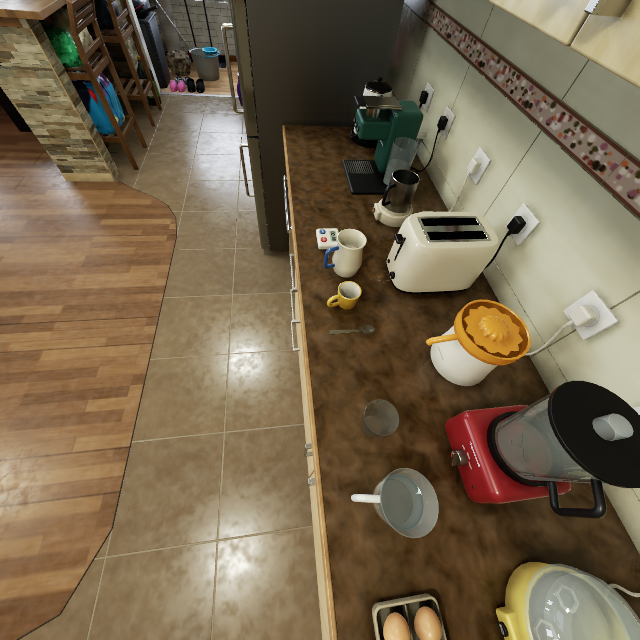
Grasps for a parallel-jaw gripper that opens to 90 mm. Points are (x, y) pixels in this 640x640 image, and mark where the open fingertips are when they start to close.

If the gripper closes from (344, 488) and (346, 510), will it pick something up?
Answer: No

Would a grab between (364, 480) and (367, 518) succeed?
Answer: Yes

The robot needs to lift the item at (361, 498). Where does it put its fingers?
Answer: [[364, 488], [366, 509]]

